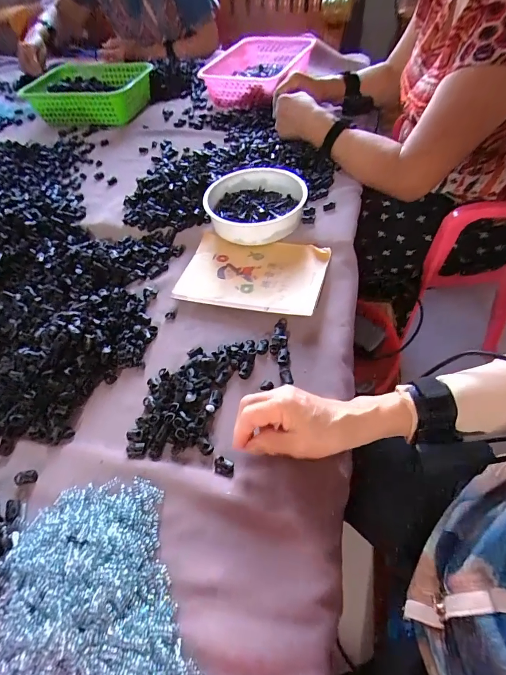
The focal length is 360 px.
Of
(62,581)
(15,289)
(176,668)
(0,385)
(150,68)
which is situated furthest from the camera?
(150,68)

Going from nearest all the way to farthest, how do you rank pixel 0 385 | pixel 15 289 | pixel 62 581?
pixel 62 581
pixel 0 385
pixel 15 289

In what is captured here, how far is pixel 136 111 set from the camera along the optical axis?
889 mm

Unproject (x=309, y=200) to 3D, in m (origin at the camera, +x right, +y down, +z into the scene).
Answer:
(0.097, -0.237, 0.622)

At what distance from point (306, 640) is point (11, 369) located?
1.388 ft

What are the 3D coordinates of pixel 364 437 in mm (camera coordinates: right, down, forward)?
(103, 93, 335)

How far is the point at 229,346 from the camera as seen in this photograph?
0.461 m

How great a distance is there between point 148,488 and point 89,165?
71.4 cm

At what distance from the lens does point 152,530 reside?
34.2 cm

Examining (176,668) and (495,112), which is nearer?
(176,668)

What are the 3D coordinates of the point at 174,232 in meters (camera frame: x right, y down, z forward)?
(-0.133, -0.177, 0.607)

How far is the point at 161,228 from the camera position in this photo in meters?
0.612

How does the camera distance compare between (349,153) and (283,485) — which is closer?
(283,485)

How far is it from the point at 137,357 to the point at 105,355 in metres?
0.039

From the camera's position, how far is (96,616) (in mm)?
291

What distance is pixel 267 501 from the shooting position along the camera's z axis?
1.127 ft

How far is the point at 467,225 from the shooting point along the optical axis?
26.40 inches

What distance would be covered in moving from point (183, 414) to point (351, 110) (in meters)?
0.873

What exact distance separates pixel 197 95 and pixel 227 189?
0.538 metres

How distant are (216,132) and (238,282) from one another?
506mm

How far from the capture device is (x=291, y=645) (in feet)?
0.940

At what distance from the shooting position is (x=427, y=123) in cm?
58.2

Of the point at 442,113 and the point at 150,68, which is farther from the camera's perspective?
the point at 150,68
